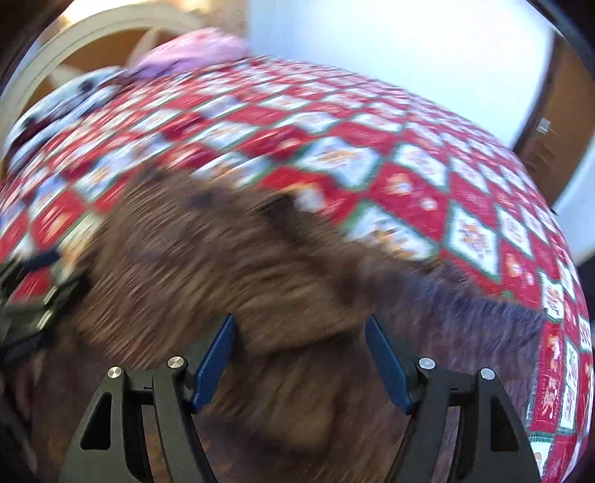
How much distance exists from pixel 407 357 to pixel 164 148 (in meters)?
0.367

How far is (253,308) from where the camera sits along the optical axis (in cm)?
12.5

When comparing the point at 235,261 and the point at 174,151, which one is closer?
the point at 235,261

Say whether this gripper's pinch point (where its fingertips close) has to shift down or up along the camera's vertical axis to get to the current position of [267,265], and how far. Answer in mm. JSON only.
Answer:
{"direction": "up", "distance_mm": 31}

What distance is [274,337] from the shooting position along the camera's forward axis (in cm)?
11.7

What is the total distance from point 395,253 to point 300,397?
13.7cm

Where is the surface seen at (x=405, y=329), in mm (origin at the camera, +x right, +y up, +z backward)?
(69, -48, -131)

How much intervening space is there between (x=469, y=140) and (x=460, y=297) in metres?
0.623

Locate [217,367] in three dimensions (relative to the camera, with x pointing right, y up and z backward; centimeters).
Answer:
(-3.3, -4.6, -8.1)

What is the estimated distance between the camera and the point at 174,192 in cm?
17.1

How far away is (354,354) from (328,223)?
0.098m

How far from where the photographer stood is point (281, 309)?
0.126 meters

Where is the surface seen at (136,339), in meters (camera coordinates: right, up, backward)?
(-0.100, -0.052, -0.107)

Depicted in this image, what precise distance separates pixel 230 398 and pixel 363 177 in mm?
234

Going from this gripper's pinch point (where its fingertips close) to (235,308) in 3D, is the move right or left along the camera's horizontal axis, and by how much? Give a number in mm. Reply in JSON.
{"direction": "left", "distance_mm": 38}

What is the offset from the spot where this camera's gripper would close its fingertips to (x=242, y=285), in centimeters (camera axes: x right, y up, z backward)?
(-3.5, 1.9, -0.5)

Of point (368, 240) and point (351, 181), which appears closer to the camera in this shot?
point (368, 240)

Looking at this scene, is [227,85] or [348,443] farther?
[227,85]

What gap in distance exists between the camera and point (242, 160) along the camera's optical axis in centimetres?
23.8

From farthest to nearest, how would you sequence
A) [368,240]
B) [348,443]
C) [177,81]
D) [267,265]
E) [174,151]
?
[177,81], [174,151], [368,240], [267,265], [348,443]

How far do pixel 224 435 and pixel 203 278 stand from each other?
0.315ft

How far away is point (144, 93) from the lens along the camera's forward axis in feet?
1.513

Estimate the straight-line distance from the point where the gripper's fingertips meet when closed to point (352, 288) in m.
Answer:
0.035

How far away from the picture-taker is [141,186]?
0.170 meters

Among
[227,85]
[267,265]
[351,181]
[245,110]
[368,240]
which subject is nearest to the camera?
[267,265]

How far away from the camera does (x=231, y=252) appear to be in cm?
14.5

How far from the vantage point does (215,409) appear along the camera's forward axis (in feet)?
0.307
